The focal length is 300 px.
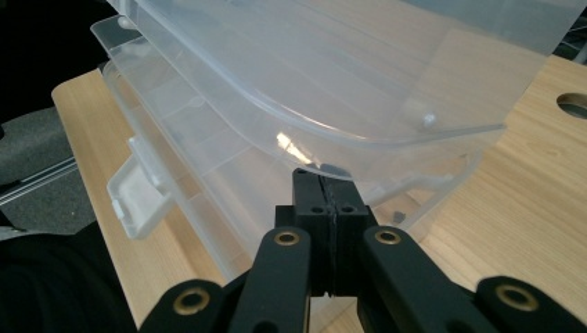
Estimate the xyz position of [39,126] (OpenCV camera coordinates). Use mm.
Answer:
(-1215, -194, 1431)

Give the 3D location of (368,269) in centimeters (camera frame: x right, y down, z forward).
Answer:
(1.7, 2.3, 6.7)

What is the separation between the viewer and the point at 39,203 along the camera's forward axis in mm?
1146

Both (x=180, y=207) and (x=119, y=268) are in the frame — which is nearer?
(x=180, y=207)

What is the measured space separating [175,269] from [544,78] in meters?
0.498

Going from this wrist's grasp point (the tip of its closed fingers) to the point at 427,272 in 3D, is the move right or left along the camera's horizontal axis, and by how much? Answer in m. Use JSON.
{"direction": "right", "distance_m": 0.017}

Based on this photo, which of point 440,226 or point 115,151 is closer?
point 440,226

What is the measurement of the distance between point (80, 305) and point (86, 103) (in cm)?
29.5

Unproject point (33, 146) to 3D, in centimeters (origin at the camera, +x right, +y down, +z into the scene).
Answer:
(-117.0, -9.5, 134.9)

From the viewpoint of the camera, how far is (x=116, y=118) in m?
0.417

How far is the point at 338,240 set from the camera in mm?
78

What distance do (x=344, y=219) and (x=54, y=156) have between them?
5.275 ft

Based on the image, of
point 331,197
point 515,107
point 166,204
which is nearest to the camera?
point 331,197

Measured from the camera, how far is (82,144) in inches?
15.30

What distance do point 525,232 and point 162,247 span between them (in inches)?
13.07

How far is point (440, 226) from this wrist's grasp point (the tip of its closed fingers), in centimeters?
21.0

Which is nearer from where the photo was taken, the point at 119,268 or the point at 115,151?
the point at 119,268

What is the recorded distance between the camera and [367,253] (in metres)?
0.068

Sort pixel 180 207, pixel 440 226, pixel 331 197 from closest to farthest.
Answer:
pixel 331 197 < pixel 180 207 < pixel 440 226

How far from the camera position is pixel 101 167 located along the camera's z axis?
36.1 cm

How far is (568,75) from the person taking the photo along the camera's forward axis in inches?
15.35

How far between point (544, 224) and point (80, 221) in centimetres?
129.3

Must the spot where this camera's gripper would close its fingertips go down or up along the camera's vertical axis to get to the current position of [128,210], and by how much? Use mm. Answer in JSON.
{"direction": "down", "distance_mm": 26}

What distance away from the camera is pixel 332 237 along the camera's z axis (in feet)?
0.262

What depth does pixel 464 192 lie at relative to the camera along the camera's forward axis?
29.4 cm

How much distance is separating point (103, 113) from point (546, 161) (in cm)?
55.1

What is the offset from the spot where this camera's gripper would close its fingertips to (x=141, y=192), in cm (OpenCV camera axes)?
(-13.0, 1.2, 12.8)
